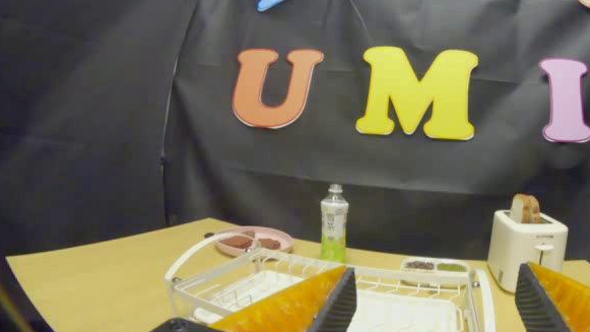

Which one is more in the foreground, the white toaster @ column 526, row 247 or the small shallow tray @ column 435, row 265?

the white toaster

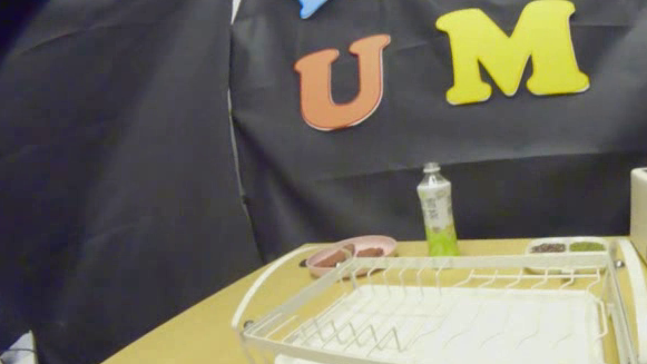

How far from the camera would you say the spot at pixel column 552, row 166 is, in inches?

27 inches

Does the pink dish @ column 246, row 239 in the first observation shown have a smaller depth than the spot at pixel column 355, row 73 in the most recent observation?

yes

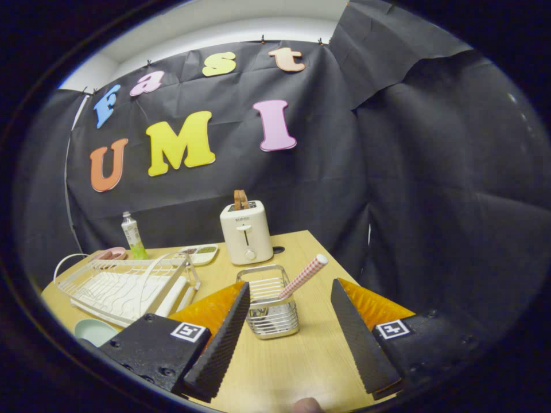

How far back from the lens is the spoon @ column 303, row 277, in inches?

7 inches

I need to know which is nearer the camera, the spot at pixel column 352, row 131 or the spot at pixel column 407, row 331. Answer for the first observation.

the spot at pixel column 407, row 331

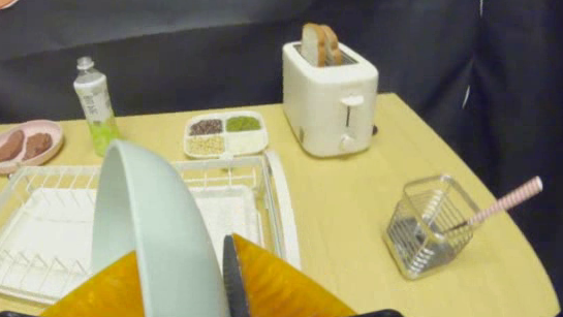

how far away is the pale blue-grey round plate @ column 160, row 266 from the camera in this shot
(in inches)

4 inches

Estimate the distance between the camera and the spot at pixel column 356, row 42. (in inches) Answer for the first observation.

37 inches

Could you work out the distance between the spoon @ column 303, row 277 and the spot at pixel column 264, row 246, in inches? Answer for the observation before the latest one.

12 inches

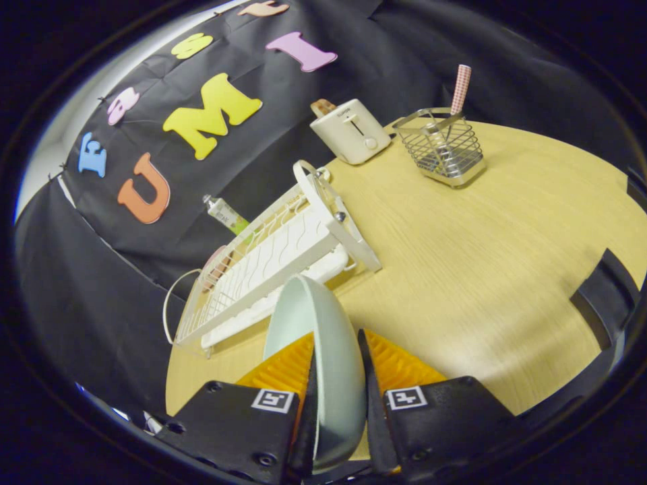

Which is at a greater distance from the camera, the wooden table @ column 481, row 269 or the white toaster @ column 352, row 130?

the white toaster

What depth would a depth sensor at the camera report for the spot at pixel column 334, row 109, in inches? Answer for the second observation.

40 inches

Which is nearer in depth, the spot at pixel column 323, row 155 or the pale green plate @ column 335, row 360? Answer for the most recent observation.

the pale green plate @ column 335, row 360

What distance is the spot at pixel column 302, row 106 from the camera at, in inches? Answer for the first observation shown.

40 inches

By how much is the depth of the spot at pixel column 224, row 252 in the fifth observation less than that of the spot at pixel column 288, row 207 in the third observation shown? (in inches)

14 inches

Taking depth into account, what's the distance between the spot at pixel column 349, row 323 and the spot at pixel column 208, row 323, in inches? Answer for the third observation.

3 inches

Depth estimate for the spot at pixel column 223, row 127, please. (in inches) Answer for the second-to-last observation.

27 inches

